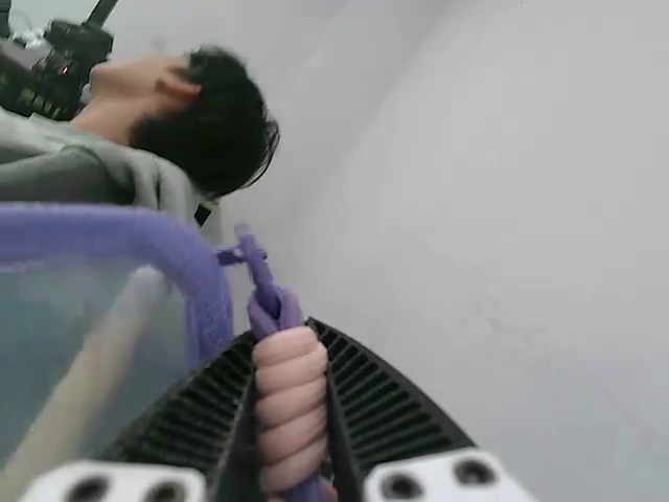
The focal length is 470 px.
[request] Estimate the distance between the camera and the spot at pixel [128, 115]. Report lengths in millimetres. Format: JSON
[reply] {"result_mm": 607}
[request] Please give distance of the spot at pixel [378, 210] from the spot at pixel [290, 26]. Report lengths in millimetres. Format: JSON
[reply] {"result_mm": 766}
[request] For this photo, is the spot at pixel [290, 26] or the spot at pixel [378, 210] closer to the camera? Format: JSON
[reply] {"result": "spot at pixel [378, 210]"}
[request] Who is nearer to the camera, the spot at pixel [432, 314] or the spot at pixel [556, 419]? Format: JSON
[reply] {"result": "spot at pixel [556, 419]"}
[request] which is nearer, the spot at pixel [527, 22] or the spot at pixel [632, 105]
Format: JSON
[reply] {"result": "spot at pixel [632, 105]"}
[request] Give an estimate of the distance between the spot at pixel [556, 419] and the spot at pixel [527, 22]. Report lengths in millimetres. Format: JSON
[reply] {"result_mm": 718}
